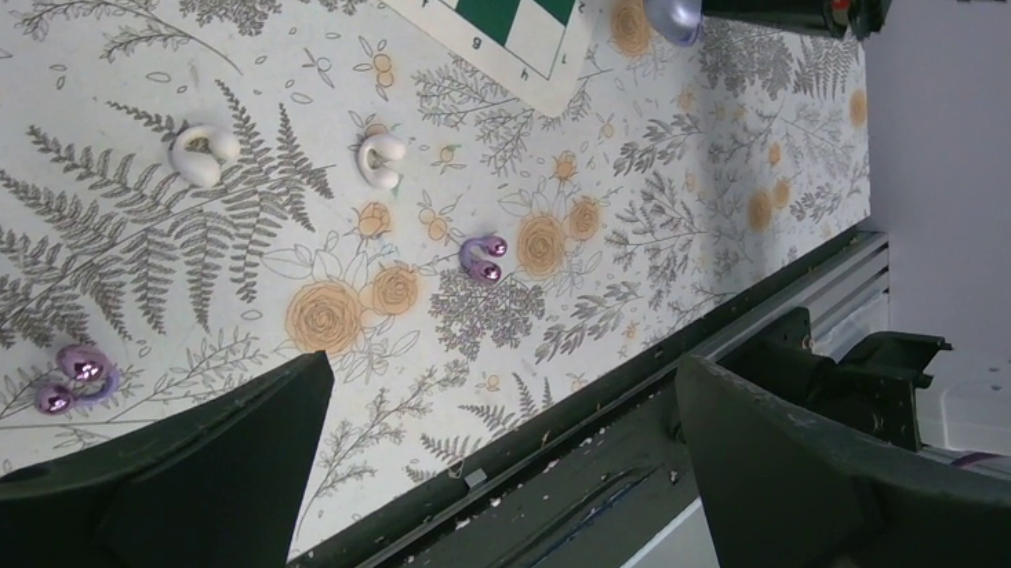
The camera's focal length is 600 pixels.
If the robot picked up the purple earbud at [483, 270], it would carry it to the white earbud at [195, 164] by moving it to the left in the frame.
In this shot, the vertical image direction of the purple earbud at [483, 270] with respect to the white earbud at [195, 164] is down.
